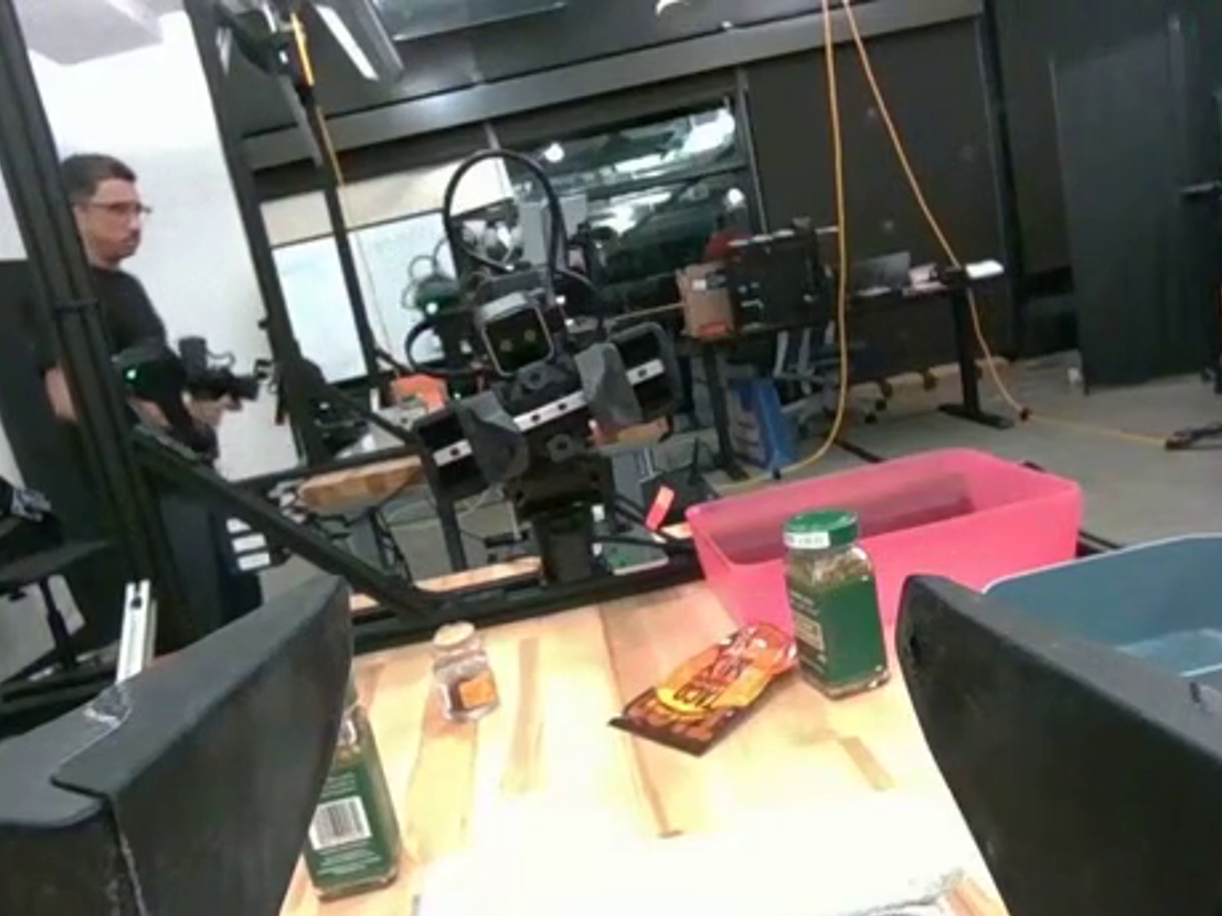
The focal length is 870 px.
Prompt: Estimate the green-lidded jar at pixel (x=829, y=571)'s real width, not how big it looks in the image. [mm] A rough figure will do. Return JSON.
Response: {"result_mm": 48}

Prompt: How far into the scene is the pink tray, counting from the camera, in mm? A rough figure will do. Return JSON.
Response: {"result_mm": 589}

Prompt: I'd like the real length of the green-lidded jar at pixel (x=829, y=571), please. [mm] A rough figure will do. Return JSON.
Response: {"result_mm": 111}

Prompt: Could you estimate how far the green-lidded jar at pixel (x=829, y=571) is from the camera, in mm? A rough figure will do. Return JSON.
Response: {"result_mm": 505}

